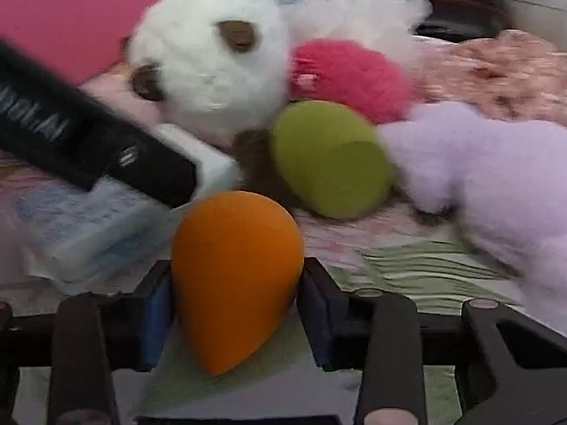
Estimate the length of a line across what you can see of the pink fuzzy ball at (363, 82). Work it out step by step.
True size ≈ 5.7 cm
Opposite edges: (293, 60), (415, 99)
Size in the image = √((415 - 293)² + (99 - 60)²) = 128 px
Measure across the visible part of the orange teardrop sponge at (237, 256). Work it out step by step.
True size ≈ 4.3 cm
Opposite edges: (229, 192), (250, 356)
Size in the image = √((250 - 229)² + (356 - 192)²) = 165 px
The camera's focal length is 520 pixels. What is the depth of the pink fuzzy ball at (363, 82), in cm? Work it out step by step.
Depth = focal length · true size / size in the image = 520 · 5.7 / 128 = 23.2 cm
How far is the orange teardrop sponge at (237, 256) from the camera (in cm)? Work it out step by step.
Depth = focal length · true size / size in the image = 520 · 4.3 / 165 = 13.6 cm
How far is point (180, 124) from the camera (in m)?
0.229
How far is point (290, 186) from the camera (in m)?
0.200
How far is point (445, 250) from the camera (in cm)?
17.9
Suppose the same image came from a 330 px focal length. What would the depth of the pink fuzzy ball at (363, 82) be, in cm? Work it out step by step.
Depth = focal length · true size / size in the image = 330 · 5.7 / 128 = 14.7 cm
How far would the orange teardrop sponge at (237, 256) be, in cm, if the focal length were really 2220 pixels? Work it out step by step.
Depth = focal length · true size / size in the image = 2220 · 4.3 / 165 = 57.9 cm
